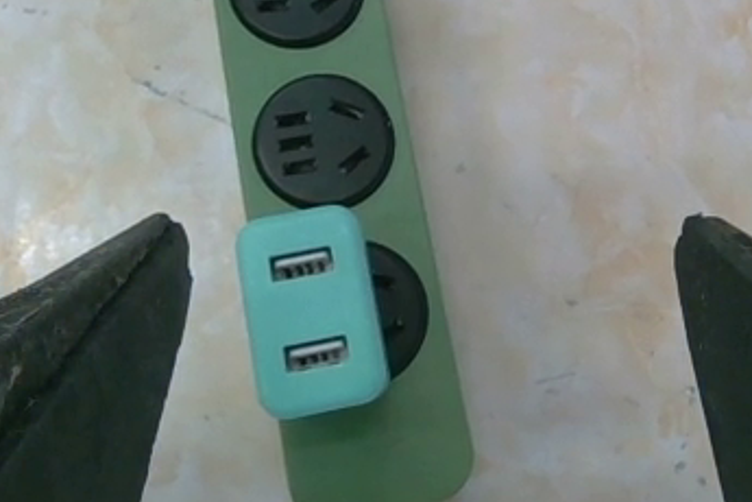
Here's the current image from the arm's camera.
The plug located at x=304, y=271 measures one inch across.
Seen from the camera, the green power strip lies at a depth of nine inches.
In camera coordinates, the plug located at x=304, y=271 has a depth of eight inches.
